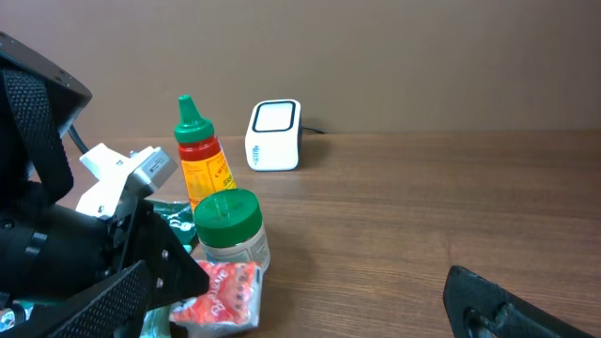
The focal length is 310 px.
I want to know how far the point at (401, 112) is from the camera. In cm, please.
58.4

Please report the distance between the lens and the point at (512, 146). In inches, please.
20.1

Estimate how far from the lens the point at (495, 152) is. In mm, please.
502

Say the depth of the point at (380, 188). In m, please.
0.448

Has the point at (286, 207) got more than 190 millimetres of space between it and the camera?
yes

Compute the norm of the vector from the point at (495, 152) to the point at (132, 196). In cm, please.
53.2

